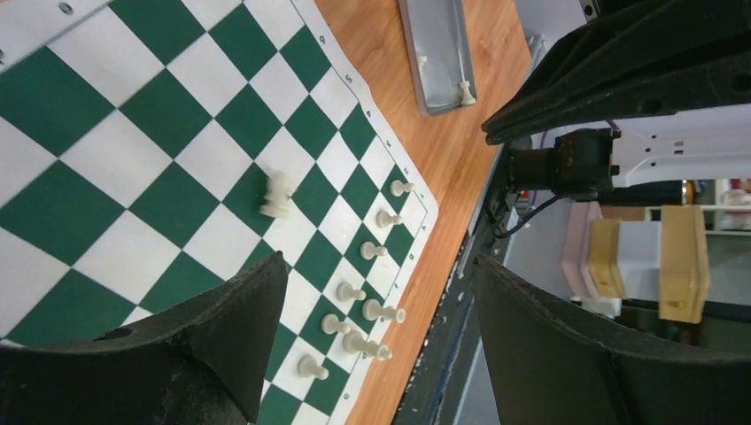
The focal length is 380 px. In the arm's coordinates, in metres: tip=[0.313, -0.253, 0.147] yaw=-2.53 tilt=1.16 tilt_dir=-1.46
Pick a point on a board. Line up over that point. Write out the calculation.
Board: pixel (175, 97)
Spot straight below the gripper: (218, 248)
Error right in the image: about -0.030 m
Error up in the image: about 0.088 m
Image right, in the arm's axes = (cos(yaw), sin(yaw)) = (cos(-2.53), sin(-2.53)) = (-0.819, -0.574)
Image up, in the arm's axes = (-sin(yaw), cos(yaw)) = (0.574, -0.819)
Move = error right * image right + error up * image up = -0.030 * (-0.819, -0.574) + 0.088 * (0.574, -0.819) = (0.075, -0.055) m
New position = tip + move = (0.313, -0.253) + (0.075, -0.055) = (0.388, -0.308) m
Length of the move = sqrt(0.075^2 + (-0.055)^2) = 0.093 m
Lined up already (within 0.02 m)? 0.093 >= 0.02, so no
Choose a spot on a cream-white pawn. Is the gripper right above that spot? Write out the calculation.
Cream-white pawn: pixel (374, 310)
Spot straight below the gripper: (218, 248)
Error right in the image: about 0.143 m
Error up in the image: about -0.057 m
Image right, in the arm's axes = (cos(yaw), sin(yaw)) = (cos(-2.53), sin(-2.53)) = (-0.819, -0.574)
Image up, in the arm's axes = (-sin(yaw), cos(yaw)) = (0.574, -0.819)
Move = error right * image right + error up * image up = 0.143 * (-0.819, -0.574) + (-0.057) * (0.574, -0.819) = (-0.150, -0.035) m
New position = tip + move = (0.313, -0.253) + (-0.150, -0.035) = (0.163, -0.288) m
Length of the move = sqrt((-0.150)^2 + (-0.035)^2) = 0.154 m
Lined up (within 0.02 m)? 0.154 >= 0.02, so no
